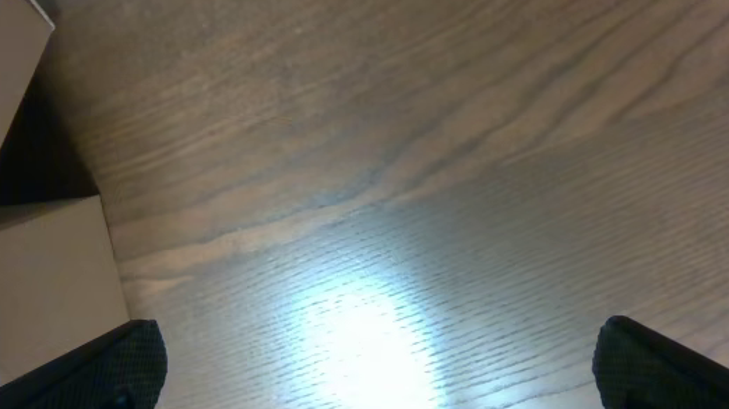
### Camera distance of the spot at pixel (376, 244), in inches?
The spot at pixel (376, 244) sits about 11.7 inches away.

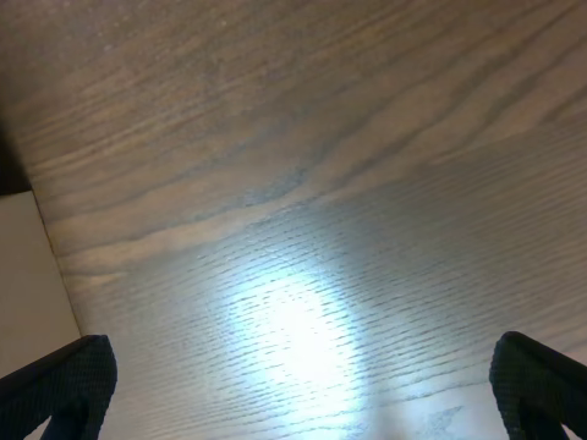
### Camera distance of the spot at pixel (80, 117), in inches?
The spot at pixel (80, 117) sits about 9.8 inches away.

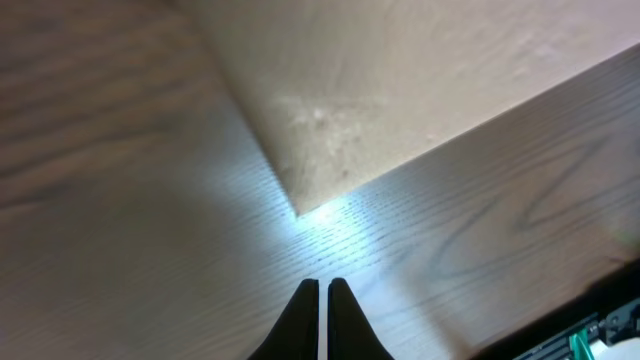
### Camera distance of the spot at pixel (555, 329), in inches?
The spot at pixel (555, 329) sits about 14.6 inches away.

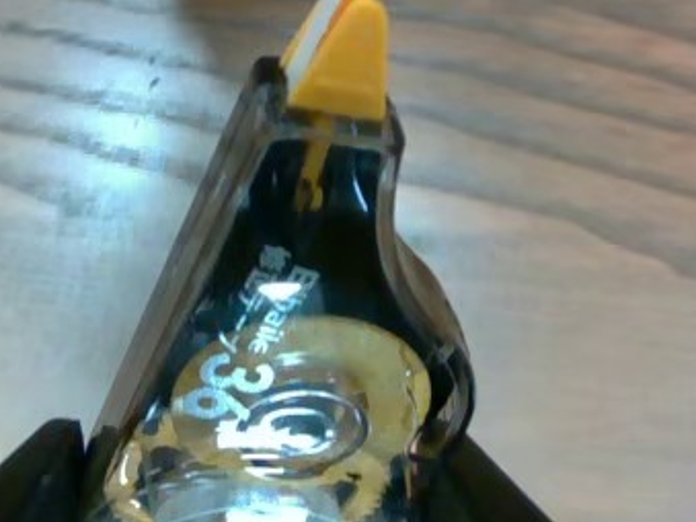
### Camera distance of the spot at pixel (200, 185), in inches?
The spot at pixel (200, 185) sits about 6.1 inches away.

